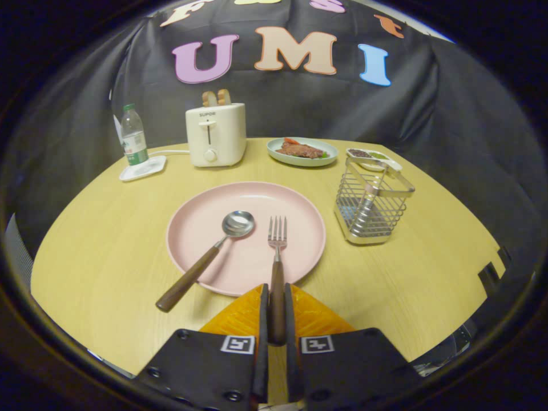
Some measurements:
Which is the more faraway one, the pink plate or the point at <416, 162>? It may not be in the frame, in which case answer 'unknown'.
The point at <416, 162>
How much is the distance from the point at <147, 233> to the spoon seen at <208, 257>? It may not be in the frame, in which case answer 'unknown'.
Approximately 15.1 centimeters
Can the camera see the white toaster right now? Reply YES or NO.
YES
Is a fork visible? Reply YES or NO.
YES
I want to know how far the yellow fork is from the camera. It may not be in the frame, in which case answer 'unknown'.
unknown
